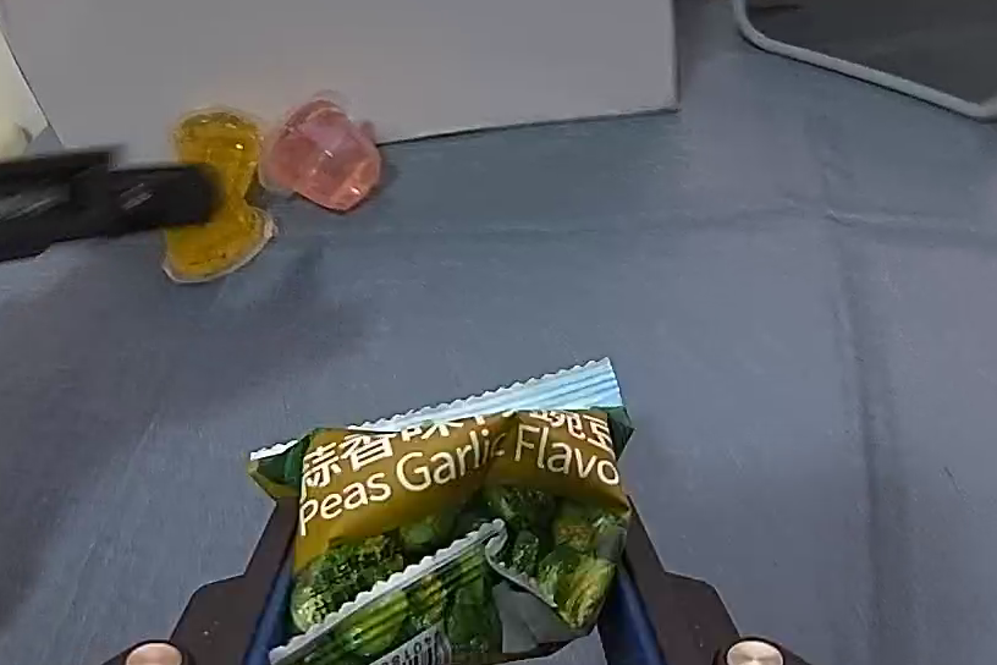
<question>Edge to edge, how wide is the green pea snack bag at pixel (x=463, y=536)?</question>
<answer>The green pea snack bag at pixel (x=463, y=536) is approximately 4.7 centimetres in width.</answer>
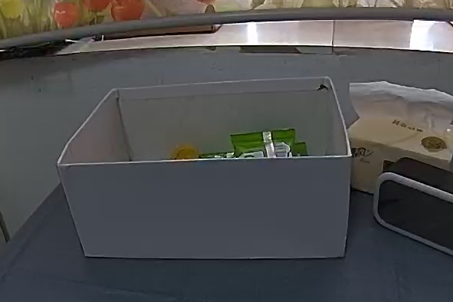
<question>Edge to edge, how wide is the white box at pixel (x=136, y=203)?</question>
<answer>The white box at pixel (x=136, y=203) is approximately 27.7 centimetres in width.</answer>
